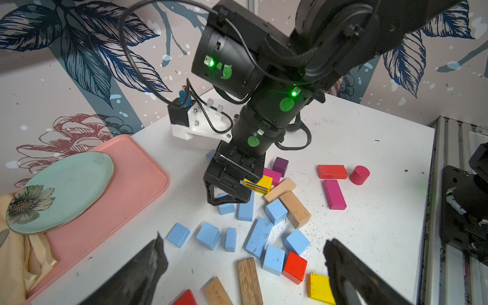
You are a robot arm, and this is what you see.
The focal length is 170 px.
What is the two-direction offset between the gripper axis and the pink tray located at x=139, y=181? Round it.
25 cm to the left, 16 cm down

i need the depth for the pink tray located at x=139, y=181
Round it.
approx. 41 cm

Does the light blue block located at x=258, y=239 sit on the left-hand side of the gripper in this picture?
nope

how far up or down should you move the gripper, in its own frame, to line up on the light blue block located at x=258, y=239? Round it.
19 cm down

